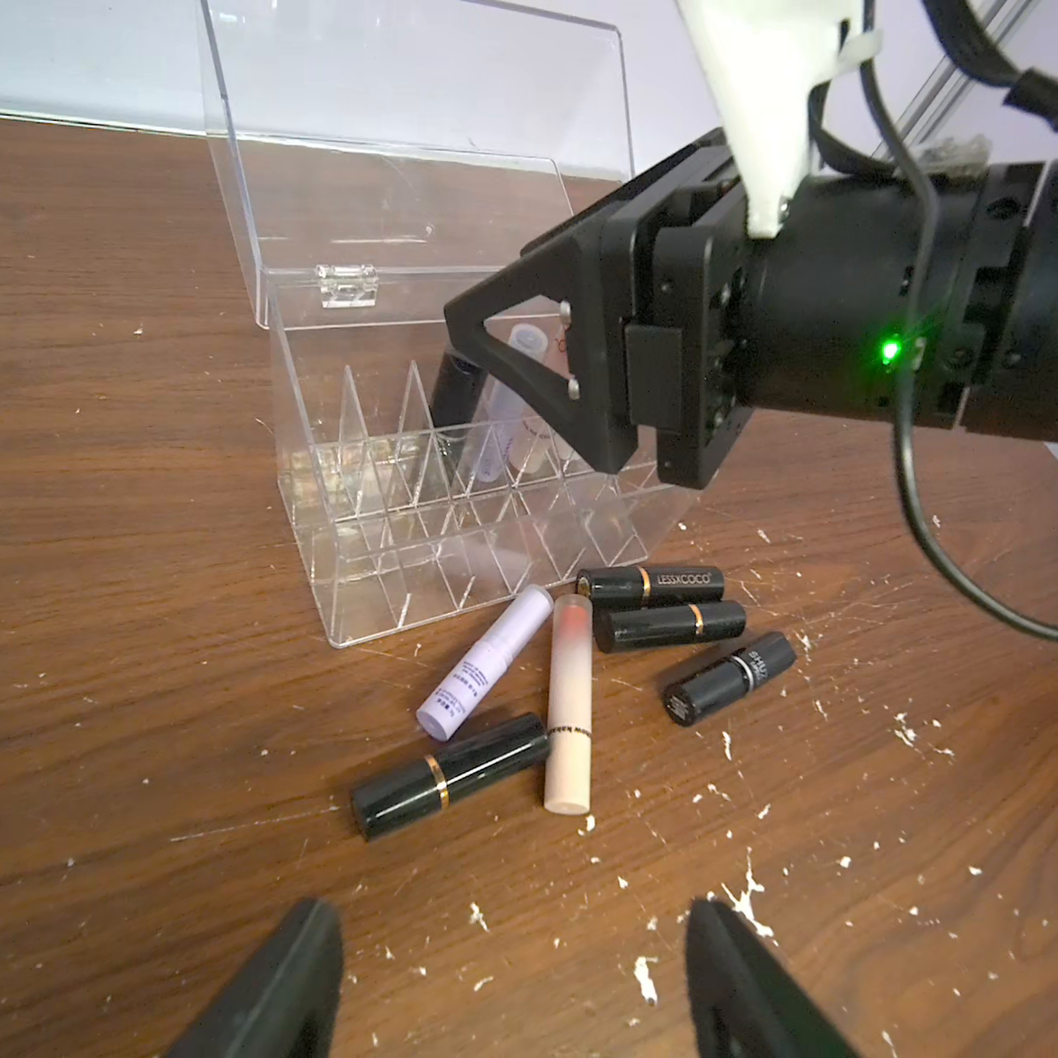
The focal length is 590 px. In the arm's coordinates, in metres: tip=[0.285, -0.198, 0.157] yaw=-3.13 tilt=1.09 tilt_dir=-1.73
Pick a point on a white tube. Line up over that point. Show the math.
White tube: pixel (449, 707)
Where the gripper would land: (384, 962)
Offset right in the picture ≈ 0.015 m
Offset up in the picture ≈ 0.081 m
Picture right, in the arm's axes = (cos(yaw), sin(yaw)) = (cos(-3.13), sin(-3.13)) = (-1.000, -0.012)
Picture up, in the arm's axes = (-sin(yaw), cos(yaw)) = (0.012, -1.000)
Move = offset right · picture right + offset up · picture up = 0.015 · (-1.000, -0.012) + 0.081 · (0.012, -1.000) = (-0.014, -0.081) m
New position = tip + move = (0.285, -0.198) + (-0.014, -0.081) = (0.271, -0.279) m
Length of the move = √((-0.014)² + (-0.081)²) = 0.082 m
Lined up to begin with (within 0.02 m)? 0.082 ≥ 0.02, so no
